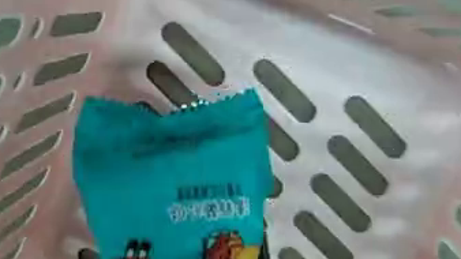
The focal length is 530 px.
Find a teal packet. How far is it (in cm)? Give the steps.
Position in the image: (177, 220)
Edge pixels: (95, 246), (263, 237)
Size in the image = sqrt((263 - 95)^2 + (246 - 237)^2) = 168 px
True size ≈ 3.7 cm
Depth = focal length * true size / size in the image = 530 * 3.7 / 168 = 11.7 cm
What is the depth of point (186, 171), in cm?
12.1
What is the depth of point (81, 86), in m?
0.21
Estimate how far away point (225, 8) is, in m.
0.22
